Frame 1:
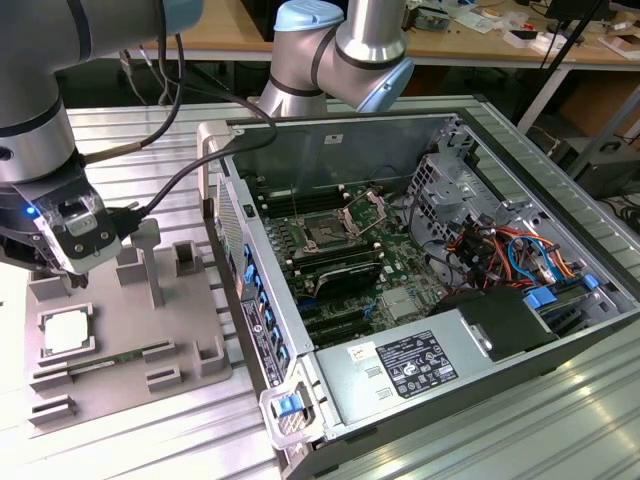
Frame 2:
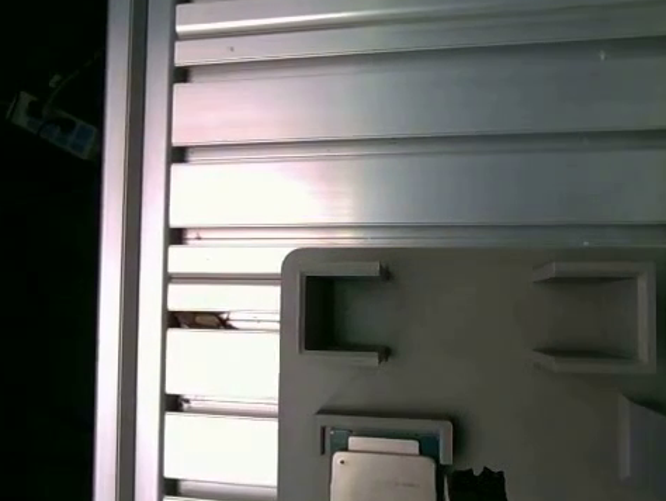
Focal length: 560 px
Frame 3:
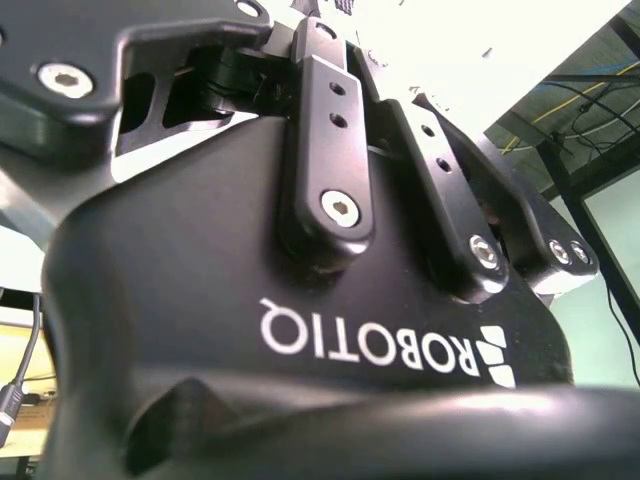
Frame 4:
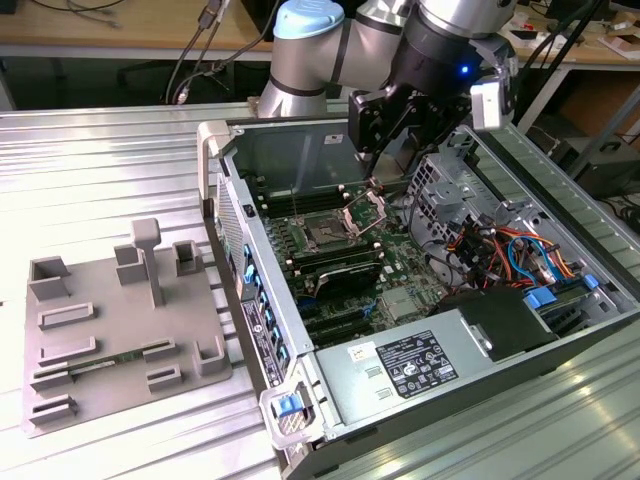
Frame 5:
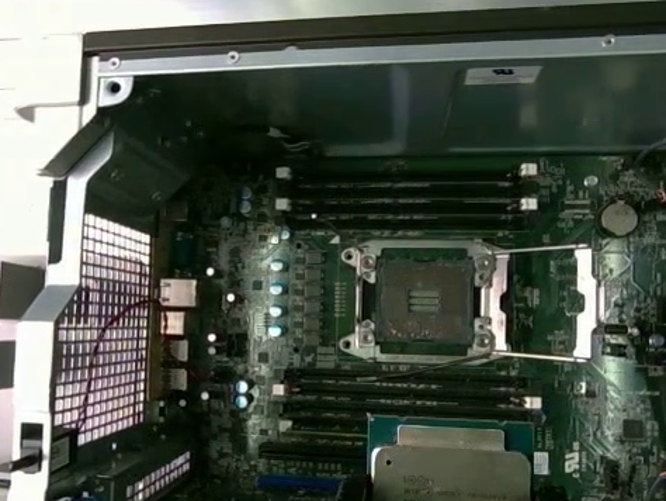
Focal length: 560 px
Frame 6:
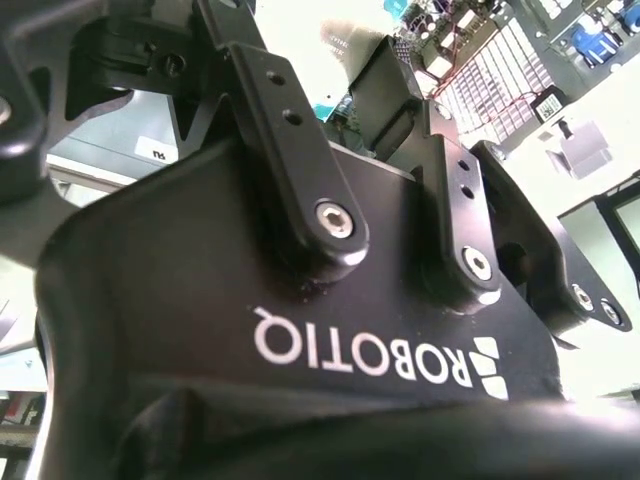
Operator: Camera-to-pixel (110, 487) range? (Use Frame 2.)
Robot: Roughly 24.5 cm.
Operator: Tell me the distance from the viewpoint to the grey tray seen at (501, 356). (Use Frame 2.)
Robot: The camera is 22.3 cm from the grey tray seen at (501, 356).
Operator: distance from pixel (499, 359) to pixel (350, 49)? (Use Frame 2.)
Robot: About 14.9 cm, straight-line.
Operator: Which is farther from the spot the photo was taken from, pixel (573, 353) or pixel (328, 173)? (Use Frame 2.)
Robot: Pixel (328, 173) lies farther out.
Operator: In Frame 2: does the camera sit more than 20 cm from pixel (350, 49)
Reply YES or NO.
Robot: YES
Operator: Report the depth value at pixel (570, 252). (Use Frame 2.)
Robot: It's about 22.4 cm away.
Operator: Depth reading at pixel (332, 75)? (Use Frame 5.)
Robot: The depth is 22.3 cm.
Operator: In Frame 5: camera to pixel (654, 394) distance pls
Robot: I'd say 30.7 cm.
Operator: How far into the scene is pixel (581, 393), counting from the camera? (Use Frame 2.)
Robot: 21.7 cm, roughly.
